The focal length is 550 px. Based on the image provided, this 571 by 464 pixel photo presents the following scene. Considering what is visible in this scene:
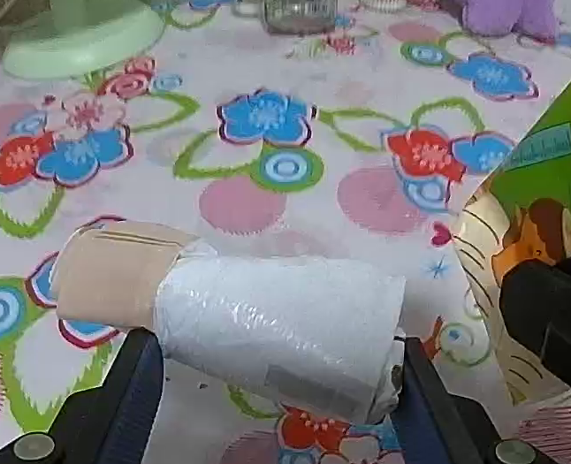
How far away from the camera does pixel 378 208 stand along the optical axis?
1.086 ft

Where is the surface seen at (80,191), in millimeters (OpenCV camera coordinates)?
(-136, -26, 344)

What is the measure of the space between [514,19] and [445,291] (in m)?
0.382

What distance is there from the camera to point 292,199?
0.338 meters

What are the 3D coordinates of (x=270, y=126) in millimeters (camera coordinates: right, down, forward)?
(-11, -77, 396)

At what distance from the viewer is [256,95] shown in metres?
0.429

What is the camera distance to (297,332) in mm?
110

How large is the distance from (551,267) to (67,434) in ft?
0.335

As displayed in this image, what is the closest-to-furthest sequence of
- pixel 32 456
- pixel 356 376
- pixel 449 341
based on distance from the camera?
pixel 32 456
pixel 356 376
pixel 449 341

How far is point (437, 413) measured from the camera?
3.53 inches

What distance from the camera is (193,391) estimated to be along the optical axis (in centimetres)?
24.1

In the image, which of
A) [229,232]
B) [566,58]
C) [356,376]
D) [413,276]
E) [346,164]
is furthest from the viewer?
[566,58]

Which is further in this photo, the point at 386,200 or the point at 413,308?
the point at 386,200

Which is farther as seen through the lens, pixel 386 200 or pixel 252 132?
pixel 252 132

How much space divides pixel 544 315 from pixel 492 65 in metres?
0.436

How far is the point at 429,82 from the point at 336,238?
0.692 ft

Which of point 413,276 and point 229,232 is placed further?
point 229,232

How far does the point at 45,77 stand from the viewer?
0.466 meters

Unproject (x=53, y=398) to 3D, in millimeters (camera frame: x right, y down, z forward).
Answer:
(-109, 80, 234)

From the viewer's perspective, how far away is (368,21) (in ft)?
1.790

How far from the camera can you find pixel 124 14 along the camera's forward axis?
519 mm

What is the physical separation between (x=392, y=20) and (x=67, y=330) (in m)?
0.460

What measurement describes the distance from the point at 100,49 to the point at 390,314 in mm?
450
